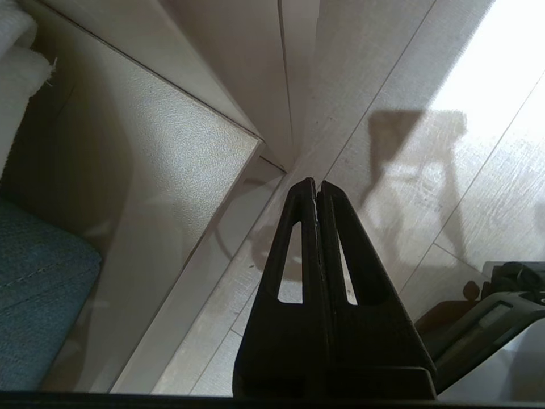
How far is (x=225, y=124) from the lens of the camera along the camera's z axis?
14.5 centimetres

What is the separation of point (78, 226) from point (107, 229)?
1.2 centimetres

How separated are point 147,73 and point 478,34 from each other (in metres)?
0.57

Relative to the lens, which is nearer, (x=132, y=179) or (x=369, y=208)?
(x=132, y=179)

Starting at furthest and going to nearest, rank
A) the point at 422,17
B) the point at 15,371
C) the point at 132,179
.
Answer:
the point at 422,17
the point at 132,179
the point at 15,371

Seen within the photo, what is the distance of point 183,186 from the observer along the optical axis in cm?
14.8

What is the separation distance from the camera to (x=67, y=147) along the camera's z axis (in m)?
0.15

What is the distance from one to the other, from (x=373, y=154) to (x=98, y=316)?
481 mm

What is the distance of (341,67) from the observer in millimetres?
550

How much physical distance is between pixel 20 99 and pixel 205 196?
0.07m

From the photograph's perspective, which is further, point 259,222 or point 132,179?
point 259,222

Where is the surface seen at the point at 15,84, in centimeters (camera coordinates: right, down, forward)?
(-7.6, -3.6, 11.0)

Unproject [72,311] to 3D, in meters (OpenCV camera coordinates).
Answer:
(-0.074, 0.040, 0.137)

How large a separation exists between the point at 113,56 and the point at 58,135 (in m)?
0.04

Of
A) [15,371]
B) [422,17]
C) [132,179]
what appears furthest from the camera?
[422,17]

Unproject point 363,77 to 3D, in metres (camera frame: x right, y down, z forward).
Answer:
(0.138, -0.192, 0.550)

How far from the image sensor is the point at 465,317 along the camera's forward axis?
16.12 inches

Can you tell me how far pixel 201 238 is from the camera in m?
0.15

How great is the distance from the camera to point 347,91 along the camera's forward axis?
55.3 cm

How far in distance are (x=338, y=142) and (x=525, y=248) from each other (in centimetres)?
34.1

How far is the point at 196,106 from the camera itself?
0.14 metres

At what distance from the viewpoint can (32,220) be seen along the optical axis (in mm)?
137

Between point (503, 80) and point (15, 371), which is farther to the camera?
point (503, 80)
